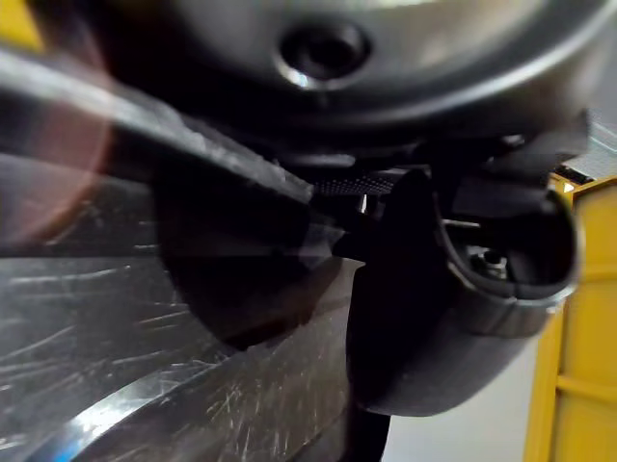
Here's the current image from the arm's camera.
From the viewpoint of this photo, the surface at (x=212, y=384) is 3.1 inches away.
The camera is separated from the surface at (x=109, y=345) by 2.4 inches.
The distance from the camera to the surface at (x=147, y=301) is 2.5 inches.
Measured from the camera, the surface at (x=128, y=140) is 2.0 inches away.
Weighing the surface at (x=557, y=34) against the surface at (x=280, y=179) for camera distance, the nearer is the surface at (x=557, y=34).
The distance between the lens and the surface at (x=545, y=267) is 2.1 inches.
